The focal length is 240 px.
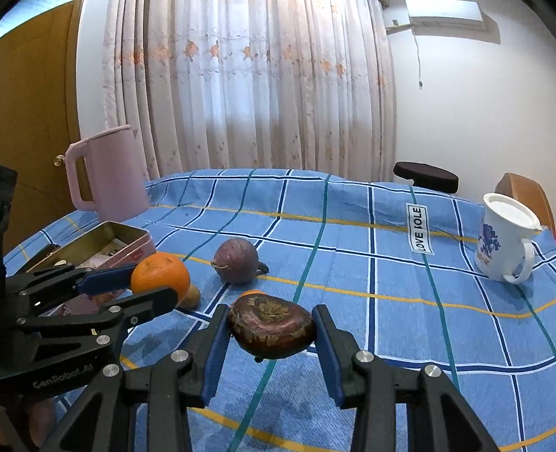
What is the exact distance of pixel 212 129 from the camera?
115.6 cm

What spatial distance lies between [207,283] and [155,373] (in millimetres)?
200

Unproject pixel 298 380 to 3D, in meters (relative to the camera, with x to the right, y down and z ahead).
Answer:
(0.016, 0.111, 0.144)

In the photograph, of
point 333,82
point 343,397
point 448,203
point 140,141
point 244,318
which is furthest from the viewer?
point 333,82

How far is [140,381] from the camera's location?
5.7 centimetres

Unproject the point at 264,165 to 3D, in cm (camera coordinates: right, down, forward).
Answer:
(-8.3, -37.2, 143.0)

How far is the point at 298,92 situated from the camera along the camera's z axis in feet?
4.429

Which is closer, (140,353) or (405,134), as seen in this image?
(140,353)

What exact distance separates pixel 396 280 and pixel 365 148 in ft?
6.420

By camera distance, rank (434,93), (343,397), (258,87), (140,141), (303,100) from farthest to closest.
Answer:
1. (434,93)
2. (303,100)
3. (258,87)
4. (140,141)
5. (343,397)

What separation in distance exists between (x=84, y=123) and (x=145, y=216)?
87.3 centimetres

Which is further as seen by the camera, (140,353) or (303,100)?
(303,100)

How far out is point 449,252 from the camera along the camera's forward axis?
0.281 m

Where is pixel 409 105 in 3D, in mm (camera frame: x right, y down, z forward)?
(1345, -1271, 1941)

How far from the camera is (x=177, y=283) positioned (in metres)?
0.151

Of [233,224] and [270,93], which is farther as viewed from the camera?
[270,93]

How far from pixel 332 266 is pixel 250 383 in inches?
6.55

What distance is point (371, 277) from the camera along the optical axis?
0.248m

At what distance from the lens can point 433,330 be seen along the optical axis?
0.547ft

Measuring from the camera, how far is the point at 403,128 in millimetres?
2076

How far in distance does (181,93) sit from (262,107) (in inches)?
18.94

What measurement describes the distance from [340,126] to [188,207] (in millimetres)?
1598

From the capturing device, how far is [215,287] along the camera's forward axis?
0.246 meters
